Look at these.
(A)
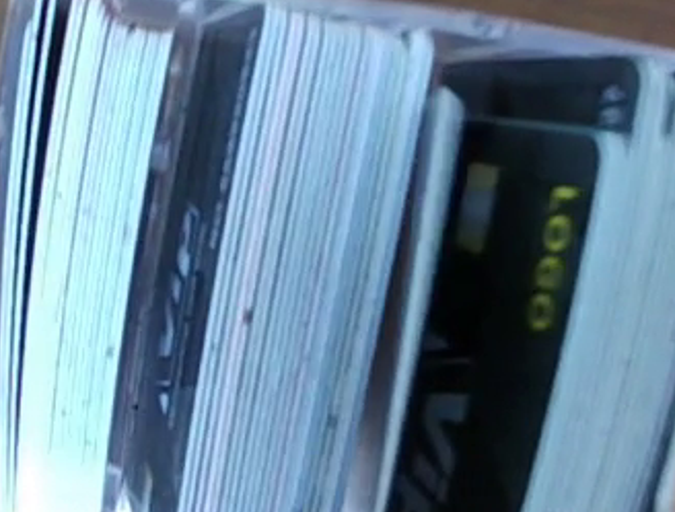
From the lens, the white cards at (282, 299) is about 0.10 metres away.
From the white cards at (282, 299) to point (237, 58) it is 0.03 metres.
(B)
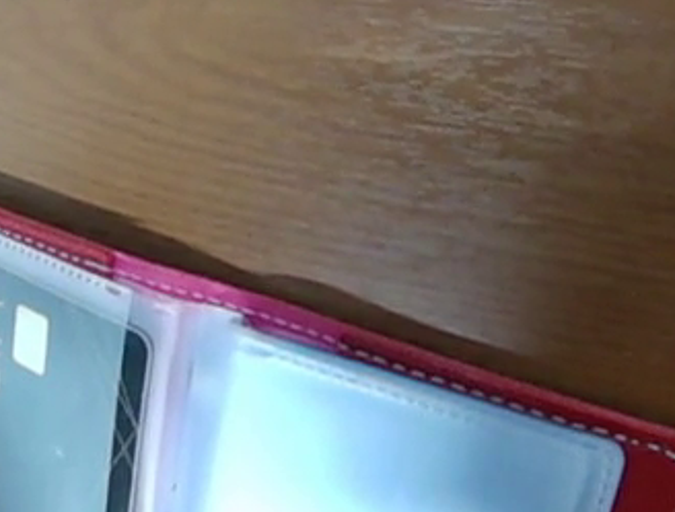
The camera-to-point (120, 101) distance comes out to 0.15 metres.
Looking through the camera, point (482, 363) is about 0.12 metres away.
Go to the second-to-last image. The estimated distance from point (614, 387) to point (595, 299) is 0.01 metres.
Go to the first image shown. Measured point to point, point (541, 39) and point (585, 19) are 0.07 metres apart.
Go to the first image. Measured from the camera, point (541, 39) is 0.09 metres away.
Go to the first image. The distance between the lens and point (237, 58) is 0.10 metres.
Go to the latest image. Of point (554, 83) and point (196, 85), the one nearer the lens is point (554, 83).
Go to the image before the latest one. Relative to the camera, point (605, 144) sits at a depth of 0.08 metres.
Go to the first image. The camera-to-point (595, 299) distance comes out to 0.08 metres.
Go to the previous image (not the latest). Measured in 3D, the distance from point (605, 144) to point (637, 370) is 0.02 metres.
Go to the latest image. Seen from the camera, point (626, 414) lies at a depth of 0.11 metres.
